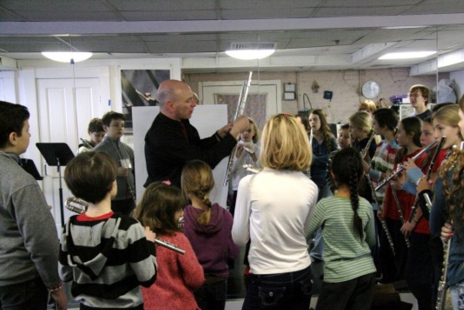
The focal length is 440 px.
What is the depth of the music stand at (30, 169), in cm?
331.6
